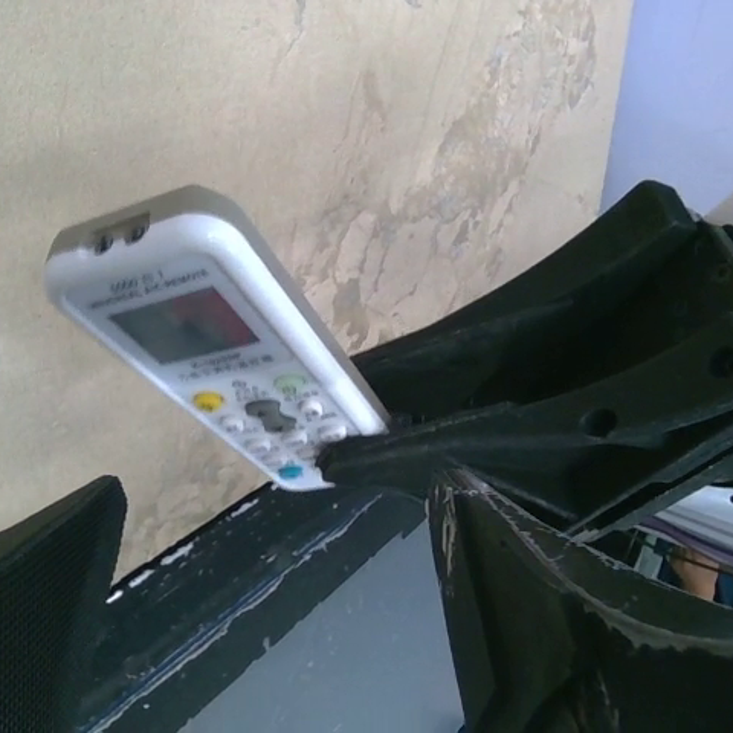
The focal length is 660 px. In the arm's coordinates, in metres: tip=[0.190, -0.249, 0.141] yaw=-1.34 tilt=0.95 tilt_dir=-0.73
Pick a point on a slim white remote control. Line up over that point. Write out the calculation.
Slim white remote control: at (168, 278)
Where the gripper would land: (7, 350)
Offset right in the picture ≈ -0.012 m, after correcting for the viewing angle (in raw pixels, the point is right of the landing spot)
Offset up in the picture ≈ 0.045 m
Picture right, in the arm's axes = (cos(yaw), sin(yaw)) = (cos(-1.34), sin(-1.34)) = (0.229, -0.973)
Picture up, in the arm's axes = (-sin(yaw), cos(yaw)) = (0.973, 0.229)
Move = offset right * picture right + offset up * picture up = -0.012 * (0.229, -0.973) + 0.045 * (0.973, 0.229) = (0.041, 0.022) m
Goal = tip + move = (0.190, -0.249) + (0.041, 0.022) = (0.231, -0.227) m
Distance to move = sqrt(0.041^2 + 0.022^2) = 0.047 m
Lined up before moving (within 0.02 m)? 0.047 >= 0.02, so no
